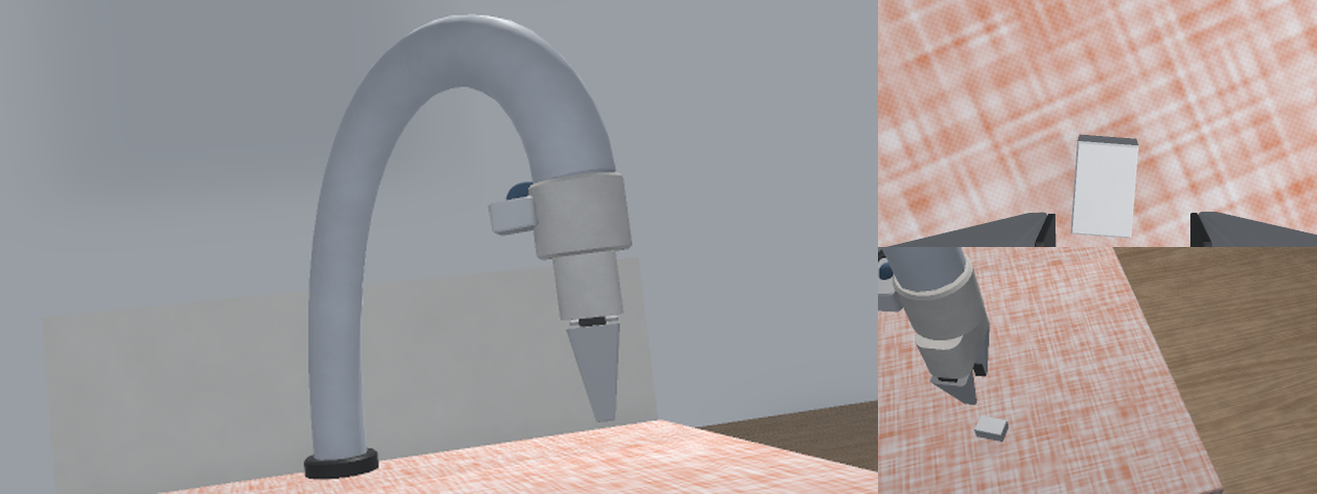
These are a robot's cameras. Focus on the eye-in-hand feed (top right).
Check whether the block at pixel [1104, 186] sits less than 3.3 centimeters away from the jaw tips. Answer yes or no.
No.
